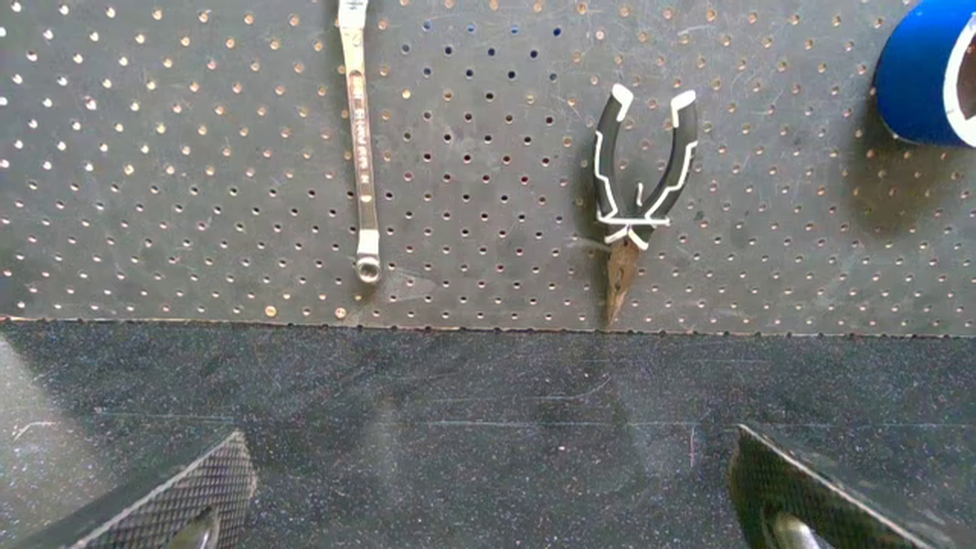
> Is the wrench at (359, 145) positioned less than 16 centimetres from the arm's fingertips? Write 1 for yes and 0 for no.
0
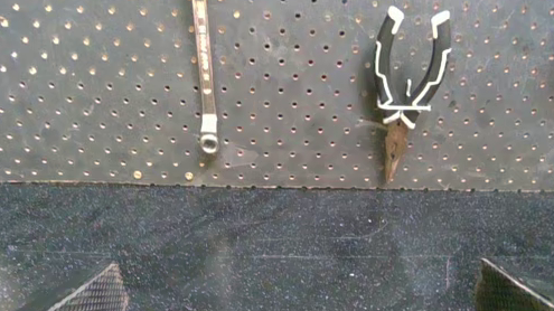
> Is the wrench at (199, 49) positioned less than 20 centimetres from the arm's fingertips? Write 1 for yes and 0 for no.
0
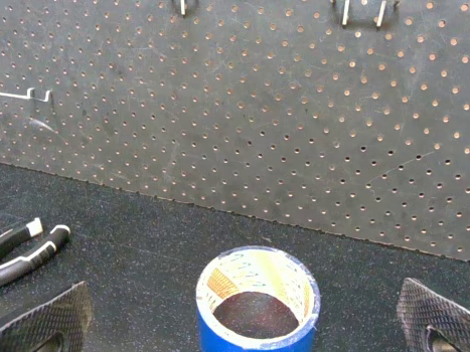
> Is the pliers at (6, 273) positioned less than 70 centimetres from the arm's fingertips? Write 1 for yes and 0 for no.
1
